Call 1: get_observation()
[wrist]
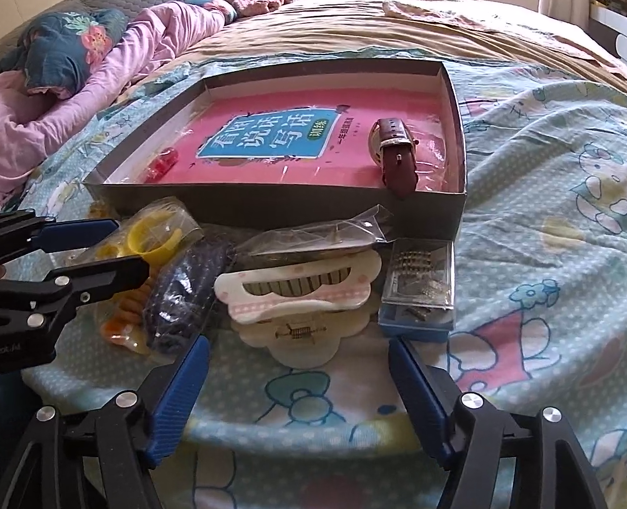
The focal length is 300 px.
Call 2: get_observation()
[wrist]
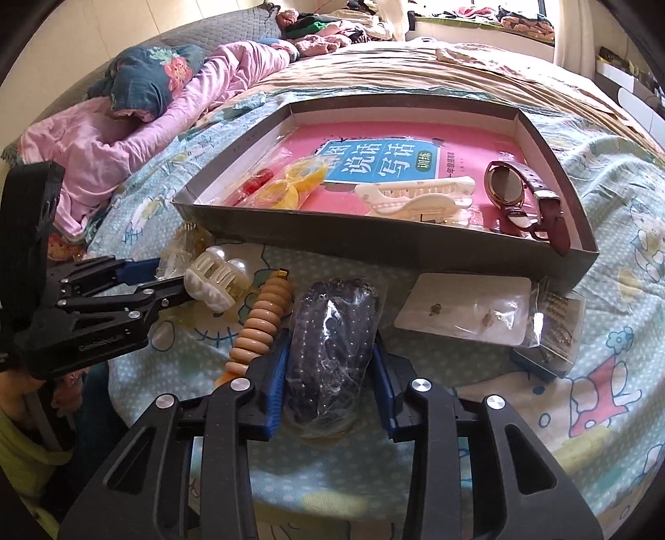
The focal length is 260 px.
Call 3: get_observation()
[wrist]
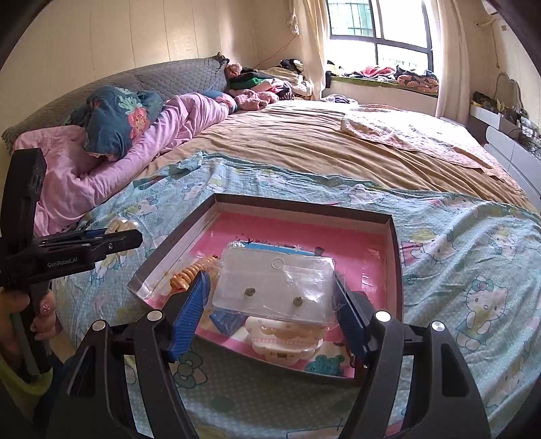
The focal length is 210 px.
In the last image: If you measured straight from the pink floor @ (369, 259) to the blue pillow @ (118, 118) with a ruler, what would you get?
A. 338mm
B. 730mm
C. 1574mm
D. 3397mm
B. 730mm
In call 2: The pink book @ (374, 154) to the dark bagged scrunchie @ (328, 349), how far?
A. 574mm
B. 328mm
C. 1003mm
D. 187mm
D. 187mm
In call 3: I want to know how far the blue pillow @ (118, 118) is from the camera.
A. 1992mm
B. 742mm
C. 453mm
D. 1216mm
C. 453mm
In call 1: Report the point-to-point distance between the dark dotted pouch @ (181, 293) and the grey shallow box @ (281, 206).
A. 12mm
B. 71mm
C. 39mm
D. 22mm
B. 71mm
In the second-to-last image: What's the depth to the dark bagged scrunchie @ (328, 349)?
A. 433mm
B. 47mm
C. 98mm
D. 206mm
C. 98mm
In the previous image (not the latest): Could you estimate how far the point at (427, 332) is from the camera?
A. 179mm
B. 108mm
B. 108mm
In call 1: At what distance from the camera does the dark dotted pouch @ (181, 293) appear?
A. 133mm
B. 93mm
A. 133mm
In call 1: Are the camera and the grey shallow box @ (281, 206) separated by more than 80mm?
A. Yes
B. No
A. Yes
